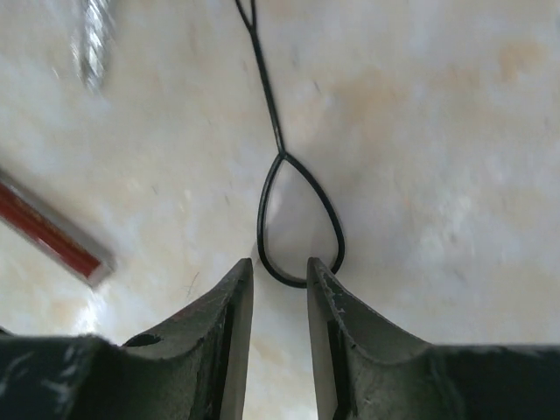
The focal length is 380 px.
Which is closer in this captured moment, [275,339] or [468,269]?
[468,269]

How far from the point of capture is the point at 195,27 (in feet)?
0.45

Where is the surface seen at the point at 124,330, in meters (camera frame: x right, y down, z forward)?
(-0.073, 0.056, 0.178)

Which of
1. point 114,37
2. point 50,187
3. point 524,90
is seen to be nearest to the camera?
point 524,90

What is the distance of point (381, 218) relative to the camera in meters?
0.14

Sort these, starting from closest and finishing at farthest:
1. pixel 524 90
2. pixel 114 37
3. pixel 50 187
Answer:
pixel 524 90
pixel 114 37
pixel 50 187

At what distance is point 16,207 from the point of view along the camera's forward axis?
0.16 meters

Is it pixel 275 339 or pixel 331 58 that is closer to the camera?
pixel 331 58

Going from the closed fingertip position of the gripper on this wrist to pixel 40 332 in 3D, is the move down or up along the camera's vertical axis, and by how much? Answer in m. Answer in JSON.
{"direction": "down", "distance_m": 0.040}

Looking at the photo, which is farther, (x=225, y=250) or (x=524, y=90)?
(x=225, y=250)

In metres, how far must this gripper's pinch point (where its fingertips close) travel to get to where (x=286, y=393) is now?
0.06

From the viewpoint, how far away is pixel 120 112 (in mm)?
152

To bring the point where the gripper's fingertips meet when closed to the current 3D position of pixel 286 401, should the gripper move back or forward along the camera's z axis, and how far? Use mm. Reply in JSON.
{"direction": "forward", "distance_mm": 20}

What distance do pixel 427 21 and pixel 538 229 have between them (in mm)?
81

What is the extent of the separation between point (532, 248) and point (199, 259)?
0.13 metres

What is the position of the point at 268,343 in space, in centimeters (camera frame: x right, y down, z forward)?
(-0.5, 5.8, 16.4)

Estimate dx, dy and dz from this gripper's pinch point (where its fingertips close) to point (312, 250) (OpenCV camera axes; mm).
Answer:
(13, -5, 0)

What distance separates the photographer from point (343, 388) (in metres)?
0.06

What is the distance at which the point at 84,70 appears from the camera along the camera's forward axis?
0.495 ft

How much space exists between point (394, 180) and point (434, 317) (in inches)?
2.23

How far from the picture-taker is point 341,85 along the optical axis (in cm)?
13.2

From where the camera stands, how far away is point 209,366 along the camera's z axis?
6.1 centimetres

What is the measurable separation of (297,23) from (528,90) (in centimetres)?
8.0

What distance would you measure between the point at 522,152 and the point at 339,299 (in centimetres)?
8.4

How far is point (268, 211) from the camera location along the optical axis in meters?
0.15

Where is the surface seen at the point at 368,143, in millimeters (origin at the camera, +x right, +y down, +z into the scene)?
(32, -24, 135)
